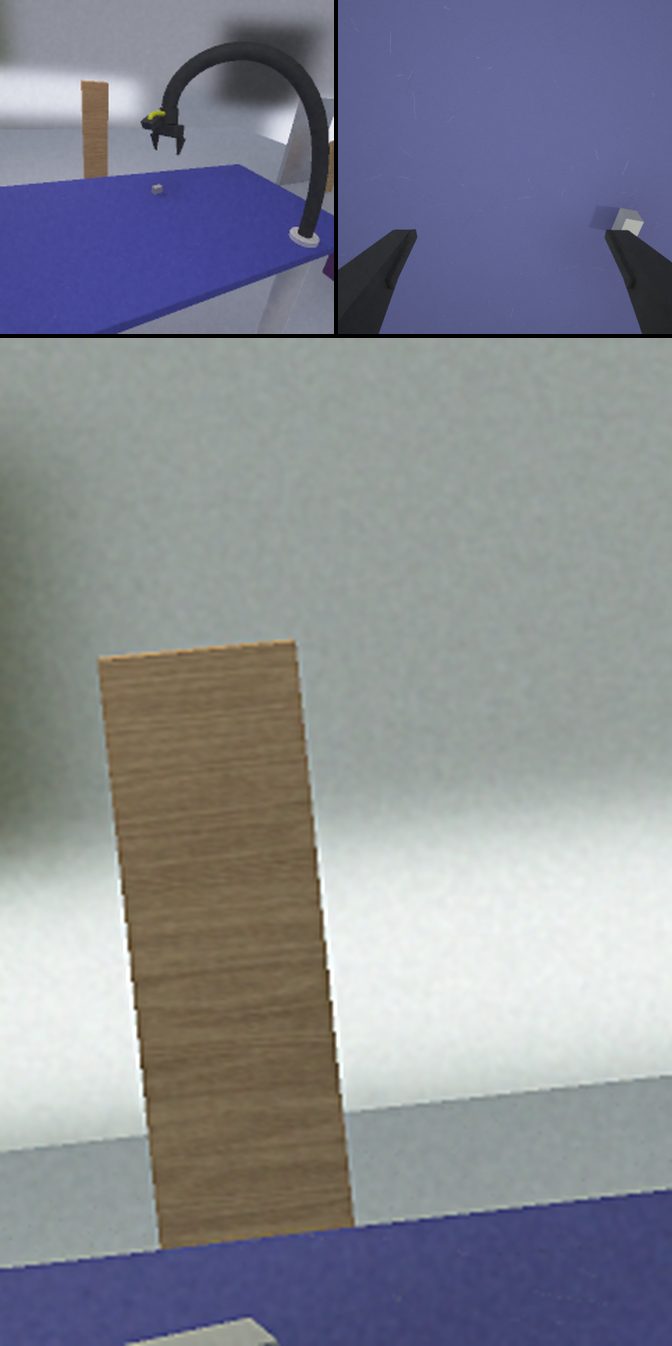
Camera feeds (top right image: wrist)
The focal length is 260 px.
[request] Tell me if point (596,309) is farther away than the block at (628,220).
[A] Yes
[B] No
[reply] [A] Yes
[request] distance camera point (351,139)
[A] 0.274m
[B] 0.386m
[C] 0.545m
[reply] [B] 0.386m
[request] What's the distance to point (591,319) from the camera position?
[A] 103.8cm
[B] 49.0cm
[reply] [B] 49.0cm
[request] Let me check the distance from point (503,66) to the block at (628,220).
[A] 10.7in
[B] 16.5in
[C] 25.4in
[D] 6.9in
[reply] [A] 10.7in
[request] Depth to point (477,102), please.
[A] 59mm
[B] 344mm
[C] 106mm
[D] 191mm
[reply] [B] 344mm
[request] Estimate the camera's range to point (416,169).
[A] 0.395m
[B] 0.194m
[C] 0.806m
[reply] [A] 0.395m
